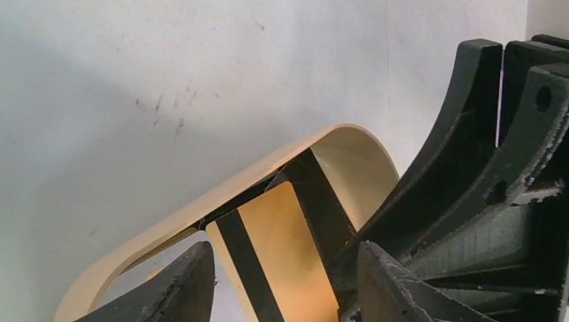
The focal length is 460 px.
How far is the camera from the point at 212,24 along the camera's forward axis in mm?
251

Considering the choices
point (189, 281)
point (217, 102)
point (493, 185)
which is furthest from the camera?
point (217, 102)

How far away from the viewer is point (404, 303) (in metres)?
0.091

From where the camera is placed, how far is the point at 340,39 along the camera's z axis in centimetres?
32.3

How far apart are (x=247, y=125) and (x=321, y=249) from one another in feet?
0.251

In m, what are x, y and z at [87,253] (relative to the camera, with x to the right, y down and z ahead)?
(-0.078, 0.037, 0.181)

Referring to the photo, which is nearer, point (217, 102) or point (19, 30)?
point (19, 30)

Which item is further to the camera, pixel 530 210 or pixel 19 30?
pixel 19 30

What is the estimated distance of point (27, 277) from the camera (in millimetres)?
165

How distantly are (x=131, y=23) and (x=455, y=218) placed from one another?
165mm

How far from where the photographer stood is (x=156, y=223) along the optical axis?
0.199 metres

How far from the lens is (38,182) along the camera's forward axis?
17.5 cm

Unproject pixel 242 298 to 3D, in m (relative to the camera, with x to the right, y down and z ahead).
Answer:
(-0.018, 0.059, 0.193)

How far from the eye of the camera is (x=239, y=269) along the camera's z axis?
0.642 feet

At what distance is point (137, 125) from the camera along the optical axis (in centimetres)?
20.8

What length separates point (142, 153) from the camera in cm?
20.7

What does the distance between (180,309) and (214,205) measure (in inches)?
3.71

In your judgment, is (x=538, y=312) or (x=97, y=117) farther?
(x=97, y=117)

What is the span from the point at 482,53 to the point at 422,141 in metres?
0.191

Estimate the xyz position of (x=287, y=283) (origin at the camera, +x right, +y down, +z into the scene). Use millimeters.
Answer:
(2, 58, 212)

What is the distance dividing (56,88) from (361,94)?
201 mm

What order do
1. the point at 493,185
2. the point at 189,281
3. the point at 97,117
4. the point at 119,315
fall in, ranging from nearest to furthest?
the point at 119,315 < the point at 189,281 < the point at 493,185 < the point at 97,117

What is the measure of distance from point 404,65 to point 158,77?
0.221 metres
